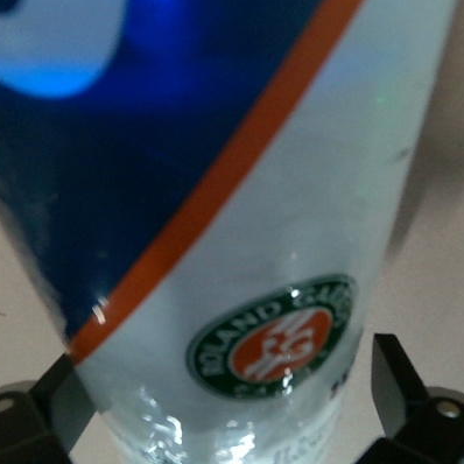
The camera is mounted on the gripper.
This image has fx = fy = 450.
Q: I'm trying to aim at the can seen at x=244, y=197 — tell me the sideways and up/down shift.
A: The offset is 0.006 metres to the right and 0.067 metres up.
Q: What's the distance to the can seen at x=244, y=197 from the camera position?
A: Roughly 0.085 metres from the viewpoint.
